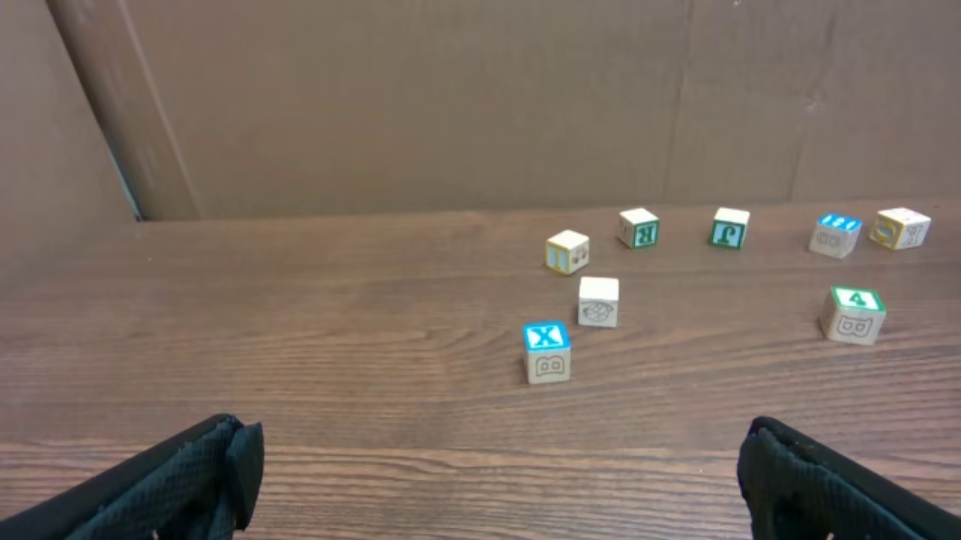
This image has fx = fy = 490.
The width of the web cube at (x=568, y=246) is 0.039 meters.
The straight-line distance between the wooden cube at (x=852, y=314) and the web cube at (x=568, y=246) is 0.226 meters.
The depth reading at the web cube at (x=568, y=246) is 0.465 meters.
